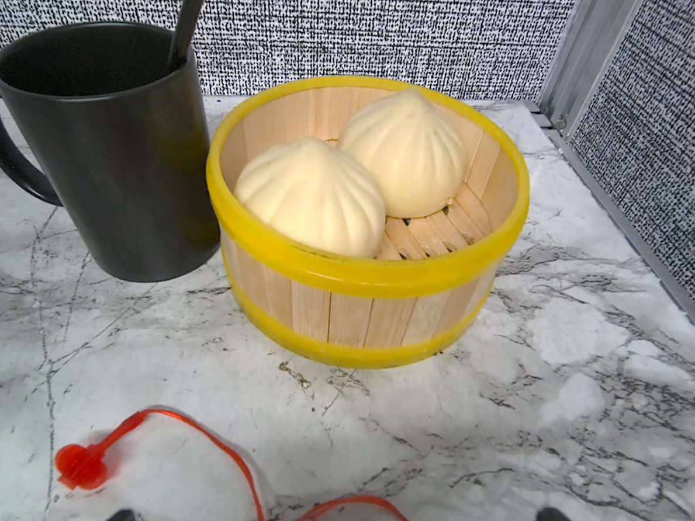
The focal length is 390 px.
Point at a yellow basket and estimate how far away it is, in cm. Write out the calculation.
Position in the image: (357, 313)
Edge pixels: (220, 222), (524, 222)
Apparent span = 524 − 220 = 304 px
Actual span ≈ 13.6 cm
Distance = focal length × actual span ÷ apparent span = 390 × 13.6 ÷ 304 = 17.4 cm
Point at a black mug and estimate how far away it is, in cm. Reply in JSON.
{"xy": [111, 121], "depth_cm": 16.0}
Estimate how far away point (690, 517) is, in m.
0.166
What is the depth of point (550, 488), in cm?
17.0
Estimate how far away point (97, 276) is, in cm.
22.8
